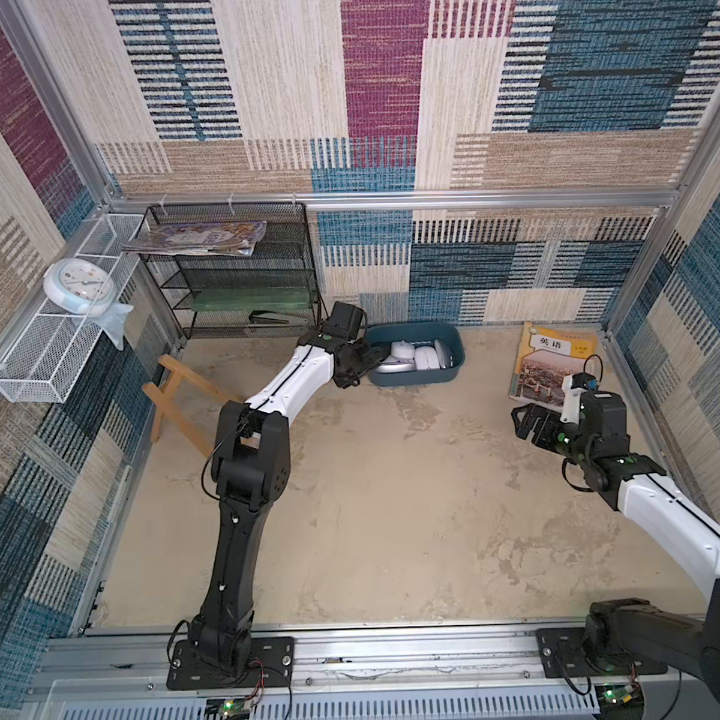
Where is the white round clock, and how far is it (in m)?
(81, 285), 0.762 m
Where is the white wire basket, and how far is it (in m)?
(86, 284), 0.767 m
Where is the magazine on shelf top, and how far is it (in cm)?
(197, 234), 91.8 cm
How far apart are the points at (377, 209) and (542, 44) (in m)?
0.411
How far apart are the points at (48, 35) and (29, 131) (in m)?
0.154
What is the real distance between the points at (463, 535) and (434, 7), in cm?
90.6
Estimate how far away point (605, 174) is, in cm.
94.0
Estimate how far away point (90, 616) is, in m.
0.813
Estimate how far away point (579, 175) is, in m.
0.939
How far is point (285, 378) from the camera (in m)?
0.675
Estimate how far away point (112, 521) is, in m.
0.951
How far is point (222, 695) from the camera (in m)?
0.725
